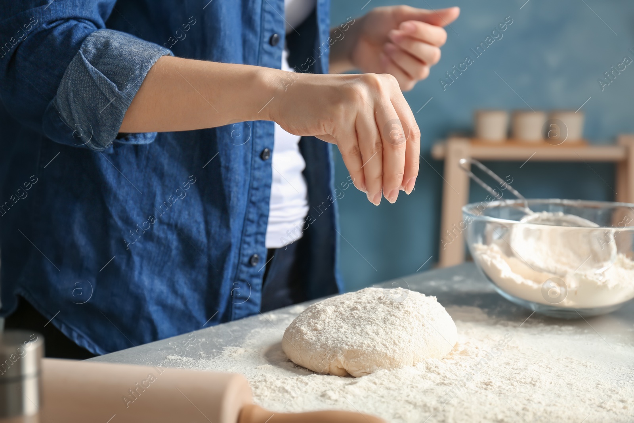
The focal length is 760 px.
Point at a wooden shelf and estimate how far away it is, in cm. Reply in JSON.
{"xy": [535, 151], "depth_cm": 183.6}
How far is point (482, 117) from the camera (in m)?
1.914
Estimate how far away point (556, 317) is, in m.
0.910
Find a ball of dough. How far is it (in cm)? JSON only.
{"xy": [369, 332], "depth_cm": 75.2}
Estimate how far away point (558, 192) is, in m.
2.077
